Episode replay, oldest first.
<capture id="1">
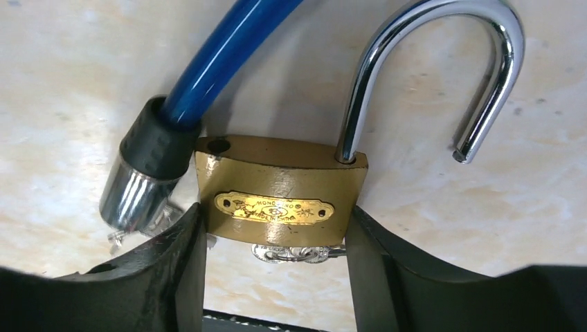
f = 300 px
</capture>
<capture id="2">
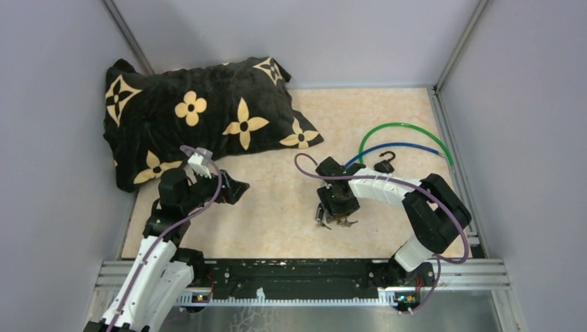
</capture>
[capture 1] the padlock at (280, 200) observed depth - 113 mm
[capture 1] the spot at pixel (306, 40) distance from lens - 98 mm
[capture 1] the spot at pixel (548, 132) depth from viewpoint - 118 mm
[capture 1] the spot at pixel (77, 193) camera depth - 146 mm
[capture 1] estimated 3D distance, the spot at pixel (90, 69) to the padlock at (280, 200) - 82 mm
